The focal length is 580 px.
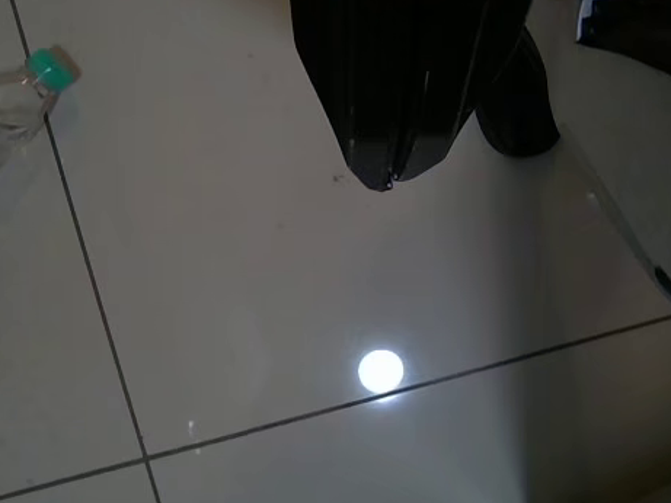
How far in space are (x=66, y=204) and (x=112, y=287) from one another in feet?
0.233

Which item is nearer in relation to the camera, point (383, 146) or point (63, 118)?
point (383, 146)

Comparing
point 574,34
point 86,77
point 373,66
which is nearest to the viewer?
point 373,66

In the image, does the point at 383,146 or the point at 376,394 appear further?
the point at 376,394

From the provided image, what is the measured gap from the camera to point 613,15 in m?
0.277

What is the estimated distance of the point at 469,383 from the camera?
0.472 m

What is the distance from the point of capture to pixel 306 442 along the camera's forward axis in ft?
1.540

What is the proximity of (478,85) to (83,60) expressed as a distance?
0.419m

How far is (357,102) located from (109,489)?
46.9 centimetres

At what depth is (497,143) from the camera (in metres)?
0.459

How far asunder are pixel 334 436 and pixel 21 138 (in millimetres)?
328

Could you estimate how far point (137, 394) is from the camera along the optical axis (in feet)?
1.495

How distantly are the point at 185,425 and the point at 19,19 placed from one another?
329 millimetres

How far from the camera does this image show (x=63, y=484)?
0.454m

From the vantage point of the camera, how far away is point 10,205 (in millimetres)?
427

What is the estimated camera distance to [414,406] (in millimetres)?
473

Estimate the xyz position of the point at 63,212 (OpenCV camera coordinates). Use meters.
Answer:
(-0.203, -0.029, 0.433)

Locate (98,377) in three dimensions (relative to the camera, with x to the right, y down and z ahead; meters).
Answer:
(-0.184, 0.098, 0.451)

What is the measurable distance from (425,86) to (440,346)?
41.3 centimetres

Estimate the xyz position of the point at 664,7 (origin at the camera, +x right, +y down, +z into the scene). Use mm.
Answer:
(160, -119, 276)

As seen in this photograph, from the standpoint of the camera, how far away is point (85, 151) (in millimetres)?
429

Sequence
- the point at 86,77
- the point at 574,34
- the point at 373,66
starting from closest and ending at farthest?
1. the point at 373,66
2. the point at 574,34
3. the point at 86,77

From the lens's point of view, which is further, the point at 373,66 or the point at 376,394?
the point at 376,394
